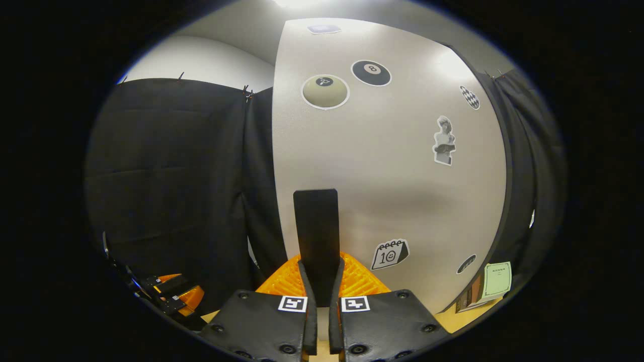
Q: How far does the camera sit from the point at (x=261, y=79)? Round it.
A: Roughly 172 cm.
Q: The point at (x=257, y=175) or the cabinet door at (x=387, y=165), farther from camera?
A: The point at (x=257, y=175).
Q: Is the point at (x=412, y=137) less than 30 cm from the camera?
A: Yes.
Q: Give me the range from the camera to the point at (x=424, y=159). Round it.
A: Roughly 14 cm.
Q: At what distance from the camera does the point at (x=285, y=209) appear? Round it.
A: Roughly 14 cm.
Q: Can you tell how far the point at (x=285, y=67) is from the camera? Round it.
A: Roughly 14 cm.
